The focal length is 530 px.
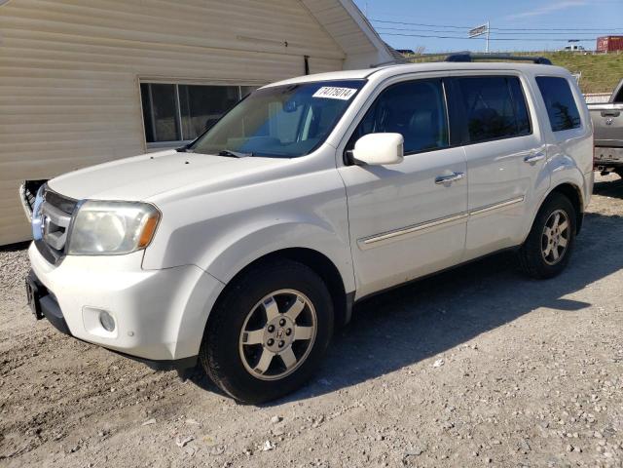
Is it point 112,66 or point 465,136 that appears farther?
point 112,66

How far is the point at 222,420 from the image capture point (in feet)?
9.64

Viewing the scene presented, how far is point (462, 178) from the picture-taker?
3.88 metres

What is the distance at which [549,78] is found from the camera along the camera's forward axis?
4.91 metres

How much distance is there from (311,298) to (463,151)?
1.72 m

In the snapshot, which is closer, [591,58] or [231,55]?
[231,55]

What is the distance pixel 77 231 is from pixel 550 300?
374 centimetres

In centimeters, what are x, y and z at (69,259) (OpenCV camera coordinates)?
(-126, 13, 276)

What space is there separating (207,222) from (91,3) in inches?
251

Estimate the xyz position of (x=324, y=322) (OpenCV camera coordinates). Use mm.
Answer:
(80, 536, 3223)

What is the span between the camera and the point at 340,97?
3549mm

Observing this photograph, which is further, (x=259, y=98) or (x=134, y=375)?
(x=259, y=98)

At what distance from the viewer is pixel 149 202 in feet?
8.63

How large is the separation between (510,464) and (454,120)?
2.44 metres

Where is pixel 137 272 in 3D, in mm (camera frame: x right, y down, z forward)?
(-839, 186, 2557)

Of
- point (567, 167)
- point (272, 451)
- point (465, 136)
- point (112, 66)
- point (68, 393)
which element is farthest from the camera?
point (112, 66)

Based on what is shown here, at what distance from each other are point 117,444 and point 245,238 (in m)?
1.27

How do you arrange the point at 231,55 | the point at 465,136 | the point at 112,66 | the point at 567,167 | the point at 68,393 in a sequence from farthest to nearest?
the point at 231,55 → the point at 112,66 → the point at 567,167 → the point at 465,136 → the point at 68,393

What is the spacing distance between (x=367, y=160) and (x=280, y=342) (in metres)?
1.20

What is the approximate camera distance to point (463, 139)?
3992mm

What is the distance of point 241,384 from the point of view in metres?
2.92

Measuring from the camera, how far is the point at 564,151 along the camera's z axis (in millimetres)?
4809

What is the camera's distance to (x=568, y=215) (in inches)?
198
